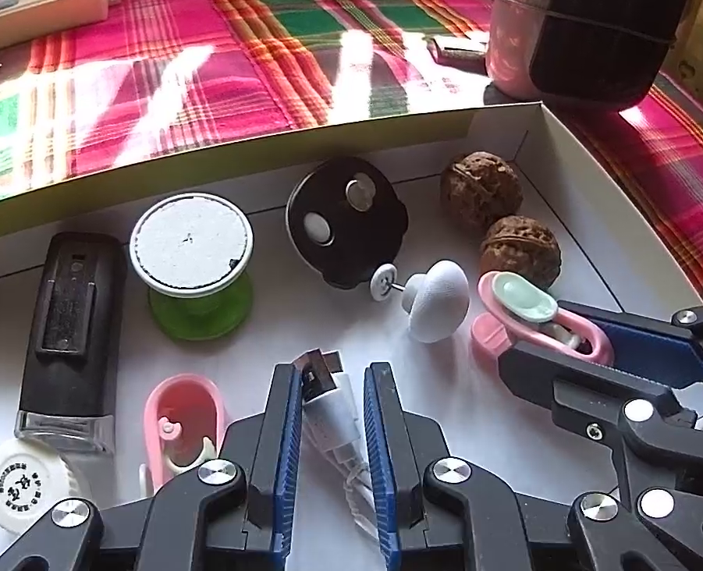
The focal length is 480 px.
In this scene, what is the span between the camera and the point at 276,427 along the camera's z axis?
0.093 meters

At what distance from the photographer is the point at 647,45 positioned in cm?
20.4

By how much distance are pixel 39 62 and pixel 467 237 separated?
252 millimetres

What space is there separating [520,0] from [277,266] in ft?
0.569

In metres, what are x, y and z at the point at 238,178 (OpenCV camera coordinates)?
(-0.037, -0.035, 0.153)

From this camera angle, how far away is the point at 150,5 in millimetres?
263

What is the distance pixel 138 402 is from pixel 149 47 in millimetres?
204

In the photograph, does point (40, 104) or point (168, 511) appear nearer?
point (168, 511)

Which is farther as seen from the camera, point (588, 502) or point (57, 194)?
point (57, 194)

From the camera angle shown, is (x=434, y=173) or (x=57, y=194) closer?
(x=57, y=194)

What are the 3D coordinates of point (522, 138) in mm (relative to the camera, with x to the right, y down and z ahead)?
(76, -64, 197)

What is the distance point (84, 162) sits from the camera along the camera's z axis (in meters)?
0.175

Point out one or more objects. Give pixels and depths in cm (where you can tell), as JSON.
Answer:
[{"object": "shallow white cardboard tray", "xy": [580, 161], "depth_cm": 17.4}, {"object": "white USB cable", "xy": [331, 411]}]

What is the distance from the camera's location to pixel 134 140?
0.605 ft

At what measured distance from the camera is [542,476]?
133 mm

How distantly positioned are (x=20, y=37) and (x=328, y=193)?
0.252m

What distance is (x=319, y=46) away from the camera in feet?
0.804

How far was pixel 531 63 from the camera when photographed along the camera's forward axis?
214mm
